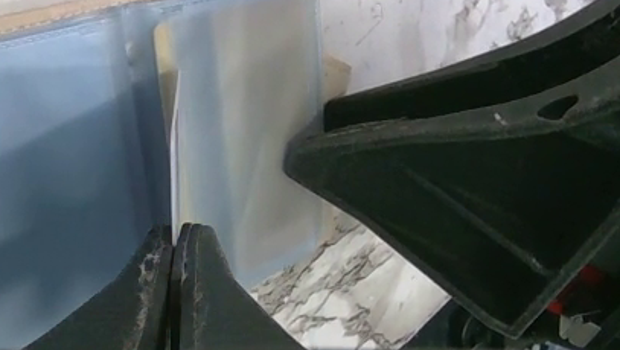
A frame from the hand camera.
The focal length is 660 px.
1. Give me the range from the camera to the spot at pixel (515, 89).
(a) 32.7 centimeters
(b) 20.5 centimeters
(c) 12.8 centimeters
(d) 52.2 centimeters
(b) 20.5 centimeters
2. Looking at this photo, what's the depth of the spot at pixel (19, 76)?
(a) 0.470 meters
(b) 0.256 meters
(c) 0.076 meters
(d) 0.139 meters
(d) 0.139 meters
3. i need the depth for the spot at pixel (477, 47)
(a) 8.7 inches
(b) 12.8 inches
(b) 12.8 inches
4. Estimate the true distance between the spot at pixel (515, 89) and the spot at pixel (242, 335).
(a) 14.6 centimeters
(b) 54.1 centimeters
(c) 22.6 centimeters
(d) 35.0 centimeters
(a) 14.6 centimeters
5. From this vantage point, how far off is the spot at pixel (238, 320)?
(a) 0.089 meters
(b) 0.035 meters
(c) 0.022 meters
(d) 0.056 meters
(a) 0.089 meters
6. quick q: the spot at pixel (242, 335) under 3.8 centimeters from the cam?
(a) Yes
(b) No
(b) No
